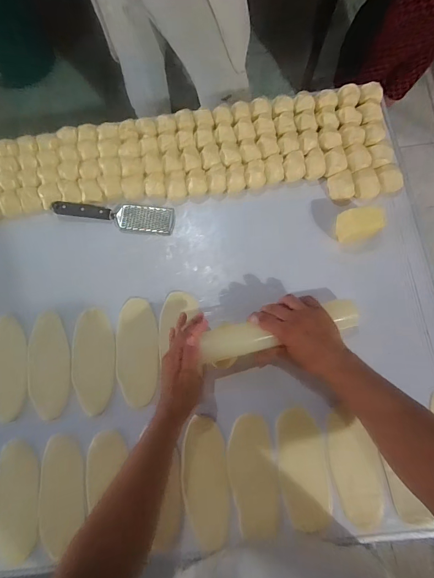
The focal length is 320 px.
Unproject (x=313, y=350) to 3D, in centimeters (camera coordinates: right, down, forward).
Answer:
(13.6, 8.6, 45.1)

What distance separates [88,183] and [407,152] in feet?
5.12

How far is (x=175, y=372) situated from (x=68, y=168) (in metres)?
0.46

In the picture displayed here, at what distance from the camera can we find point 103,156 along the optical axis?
2.060 ft

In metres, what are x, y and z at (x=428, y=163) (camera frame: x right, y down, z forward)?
(0.994, -0.590, 1.510)

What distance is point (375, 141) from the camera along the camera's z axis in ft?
1.92

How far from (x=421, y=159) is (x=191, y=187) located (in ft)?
4.74

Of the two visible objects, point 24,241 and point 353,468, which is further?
point 24,241

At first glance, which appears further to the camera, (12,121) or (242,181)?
(12,121)

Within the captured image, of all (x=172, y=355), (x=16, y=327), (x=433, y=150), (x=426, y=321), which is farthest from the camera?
(x=433, y=150)

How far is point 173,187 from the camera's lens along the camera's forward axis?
1.990 ft

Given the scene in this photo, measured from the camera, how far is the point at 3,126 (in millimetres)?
1644

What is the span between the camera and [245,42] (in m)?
0.96

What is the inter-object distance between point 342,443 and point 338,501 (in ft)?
0.28

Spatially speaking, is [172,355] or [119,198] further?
[119,198]

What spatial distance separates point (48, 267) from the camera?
1.988 feet

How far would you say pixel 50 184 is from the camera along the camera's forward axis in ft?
2.04

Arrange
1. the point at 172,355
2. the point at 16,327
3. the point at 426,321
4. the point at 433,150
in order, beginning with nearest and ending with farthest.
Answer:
the point at 172,355
the point at 426,321
the point at 16,327
the point at 433,150

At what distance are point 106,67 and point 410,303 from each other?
189.2cm

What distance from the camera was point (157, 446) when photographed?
0.43 metres

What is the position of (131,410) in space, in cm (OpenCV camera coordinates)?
(-14.6, 21.0, 55.1)

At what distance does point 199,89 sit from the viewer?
1.04m

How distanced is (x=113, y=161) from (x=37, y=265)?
24.7cm
